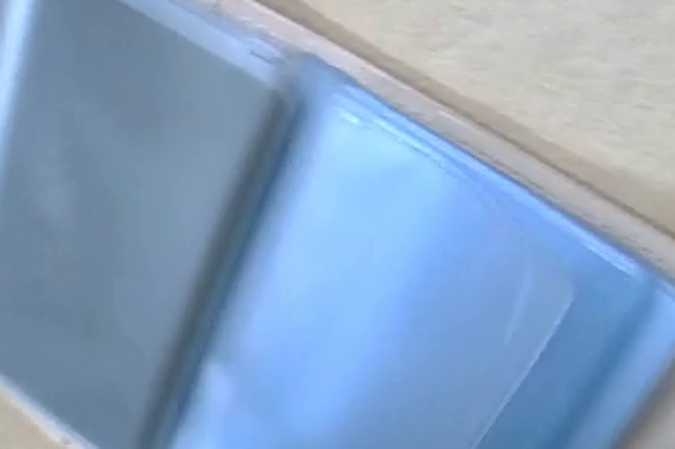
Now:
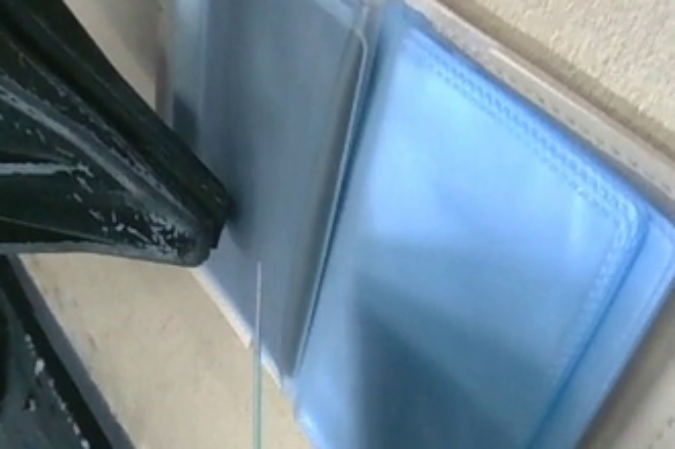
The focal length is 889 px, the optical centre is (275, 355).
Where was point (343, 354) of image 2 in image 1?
[229, 437]
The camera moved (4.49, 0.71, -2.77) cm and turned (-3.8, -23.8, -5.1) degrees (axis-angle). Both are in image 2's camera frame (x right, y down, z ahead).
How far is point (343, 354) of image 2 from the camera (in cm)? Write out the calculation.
In image 1: (229, 437)
Lens distortion: small
Without the rotation = (229, 437) rotated by (3.8, 23.8, 5.1) degrees = (607, 393)
Disparity in x = 607 - 343 = 264 px
Pixels from centre = 607 - 275 = 332 px
Depth = (focal length * move right - pixels from centre * move ahead) / disparity = (889 * 4.49 - 332 * (-2.77)) / 264 = (3991.61 - (-919.64)) / 264 = 4911.25 / 264 = 18.6 cm
